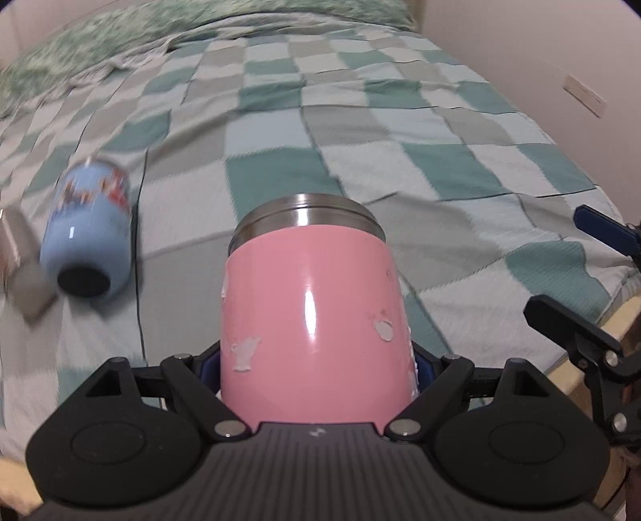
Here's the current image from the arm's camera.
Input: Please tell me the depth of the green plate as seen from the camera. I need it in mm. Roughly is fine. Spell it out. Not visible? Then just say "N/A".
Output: N/A
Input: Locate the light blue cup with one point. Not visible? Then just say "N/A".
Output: [88, 241]
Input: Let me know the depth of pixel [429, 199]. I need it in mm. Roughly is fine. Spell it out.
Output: two hundred eighty-one millimetres
